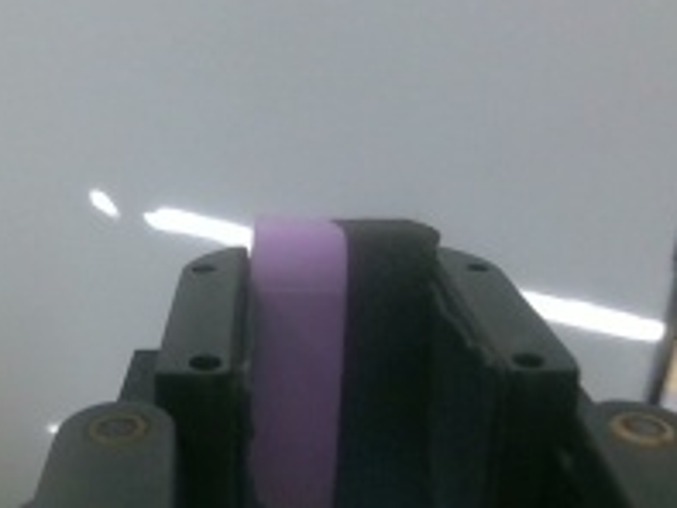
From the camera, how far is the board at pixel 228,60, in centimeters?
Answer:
Roughly 21.7 centimeters.
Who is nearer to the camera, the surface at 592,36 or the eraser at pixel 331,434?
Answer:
The eraser at pixel 331,434.
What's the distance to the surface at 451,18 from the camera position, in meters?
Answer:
Roughly 0.209 meters.
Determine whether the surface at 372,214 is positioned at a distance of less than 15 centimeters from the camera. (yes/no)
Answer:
No.
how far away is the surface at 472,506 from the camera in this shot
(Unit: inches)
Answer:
Roughly 3.4 inches.
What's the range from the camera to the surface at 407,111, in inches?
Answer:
Roughly 8.0 inches.
